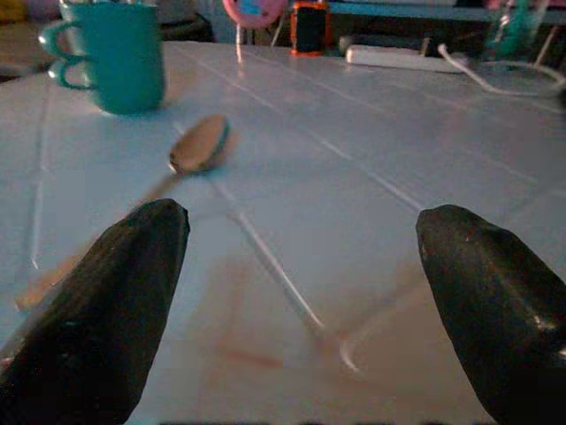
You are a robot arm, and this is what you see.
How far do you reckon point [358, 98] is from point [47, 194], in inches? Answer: About 13 in apart.
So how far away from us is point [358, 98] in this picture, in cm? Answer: Looks like 42 cm.
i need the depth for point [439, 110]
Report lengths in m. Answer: It's roughly 0.39 m from the lens.
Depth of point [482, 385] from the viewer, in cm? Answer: The depth is 7 cm.
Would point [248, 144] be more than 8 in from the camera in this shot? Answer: yes
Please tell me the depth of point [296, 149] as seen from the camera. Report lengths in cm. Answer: Close to 29 cm.
